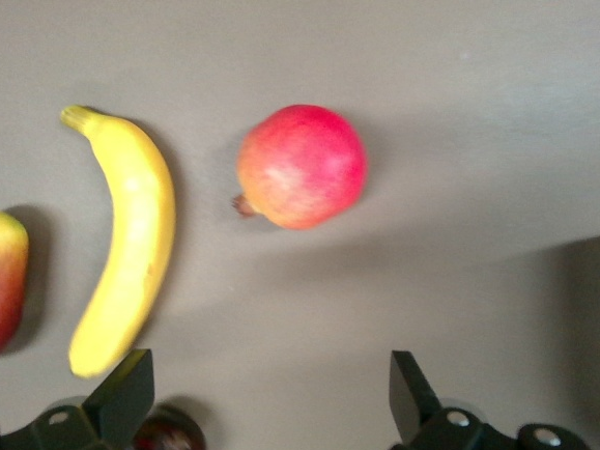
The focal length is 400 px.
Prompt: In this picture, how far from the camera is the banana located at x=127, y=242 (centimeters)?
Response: Approximately 25.8 centimeters

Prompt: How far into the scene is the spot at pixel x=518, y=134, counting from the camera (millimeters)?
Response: Approximately 281 millimeters

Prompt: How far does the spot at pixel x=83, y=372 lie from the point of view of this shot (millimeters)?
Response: Approximately 277 millimeters

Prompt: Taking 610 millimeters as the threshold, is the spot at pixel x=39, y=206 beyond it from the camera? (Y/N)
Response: N

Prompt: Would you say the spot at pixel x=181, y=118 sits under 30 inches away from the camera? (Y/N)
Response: Y

